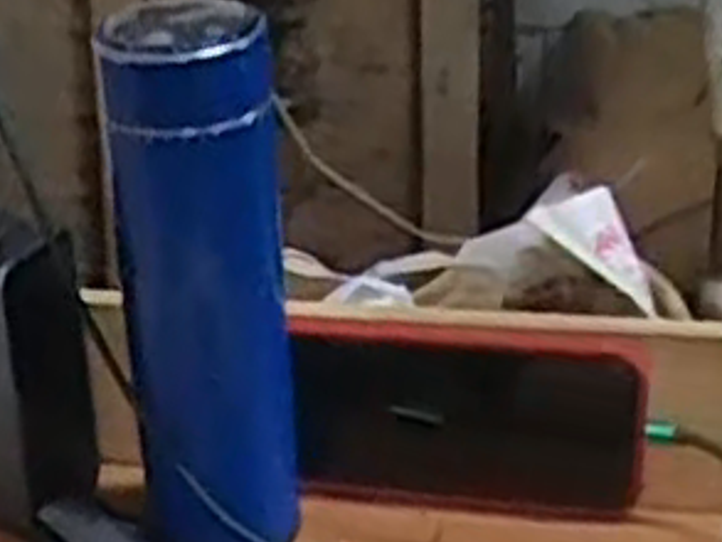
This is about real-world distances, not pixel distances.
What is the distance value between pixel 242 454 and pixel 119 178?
0.409 feet

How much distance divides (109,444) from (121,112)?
197 millimetres

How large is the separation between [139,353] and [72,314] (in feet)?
0.122

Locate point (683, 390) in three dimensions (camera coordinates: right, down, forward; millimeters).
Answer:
(125, 46, 628)

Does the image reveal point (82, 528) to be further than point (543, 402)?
No

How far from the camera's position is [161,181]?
0.576m

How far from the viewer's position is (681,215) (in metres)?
1.721

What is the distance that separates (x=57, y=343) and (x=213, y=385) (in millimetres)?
70

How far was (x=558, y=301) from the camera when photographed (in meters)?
1.144

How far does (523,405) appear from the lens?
71.6cm

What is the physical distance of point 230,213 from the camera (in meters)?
0.599

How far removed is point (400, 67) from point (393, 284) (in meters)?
0.784

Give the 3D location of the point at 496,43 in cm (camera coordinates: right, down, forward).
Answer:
(17.5, -29.6, 207.8)

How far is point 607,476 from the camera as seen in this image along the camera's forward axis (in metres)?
0.728

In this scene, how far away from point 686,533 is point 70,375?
26.0 cm

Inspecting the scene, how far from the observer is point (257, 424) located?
63.3 centimetres

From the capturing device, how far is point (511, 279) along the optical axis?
3.675 ft

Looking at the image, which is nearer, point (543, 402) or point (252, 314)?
point (252, 314)

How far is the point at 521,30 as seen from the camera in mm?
2160

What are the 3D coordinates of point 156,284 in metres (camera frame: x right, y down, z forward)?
(-0.078, 0.005, 0.600)
